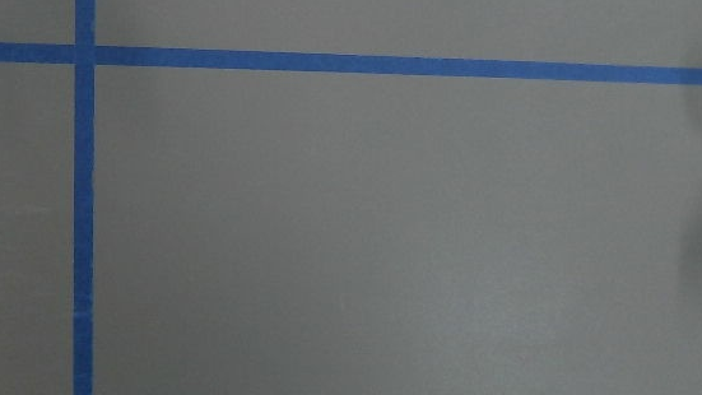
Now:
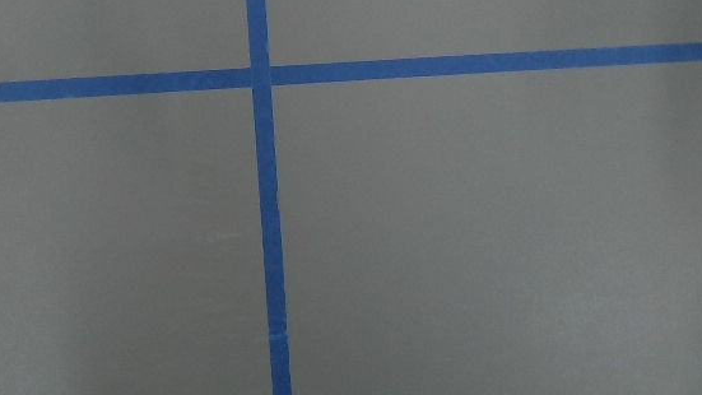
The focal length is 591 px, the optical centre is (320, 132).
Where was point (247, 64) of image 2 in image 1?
[71, 41]
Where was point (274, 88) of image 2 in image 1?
[97, 67]
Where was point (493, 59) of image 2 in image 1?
[320, 60]
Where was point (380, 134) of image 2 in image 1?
[202, 122]
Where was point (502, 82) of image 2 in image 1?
[327, 83]
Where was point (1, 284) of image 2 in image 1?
out of view
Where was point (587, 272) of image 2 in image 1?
[395, 272]
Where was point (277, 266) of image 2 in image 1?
[86, 245]
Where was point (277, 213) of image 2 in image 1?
[90, 192]
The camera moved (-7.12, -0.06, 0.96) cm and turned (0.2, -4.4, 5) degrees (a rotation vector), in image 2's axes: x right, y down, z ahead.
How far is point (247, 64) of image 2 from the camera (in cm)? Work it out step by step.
Same point in image 1: (71, 41)
Lens distortion: small
Without the rotation = (71, 41) rotated by (-0.2, 4.4, -5) degrees = (116, 65)
Disparity in x = 116 - 247 = -131 px
Pixels from centre = 116 - 320 = -204 px
Depth = (focal length * move right - pixels from centre * move ahead) / disparity = (591 * (-7.12) - (-204) * 0.96) / (-131) = (-4207.92 - (-195.84)) / (-131) = -4012.08 / (-131) = 30.6 cm
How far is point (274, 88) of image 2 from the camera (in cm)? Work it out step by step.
Same point in image 1: (97, 67)
Lens distortion: small
Without the rotation = (97, 67) rotated by (-0.2, 4.4, -5) degrees = (143, 88)
Disparity in x = 143 - 274 = -131 px
Pixels from centre = 143 - 320 = -177 px
Depth = (focal length * move right - pixels from centre * move ahead) / disparity = (591 * (-7.12) - (-177) * 0.96) / (-131) = (-4207.92 - (-169.92)) / (-131) = -4038 / (-131) = 30.8 cm
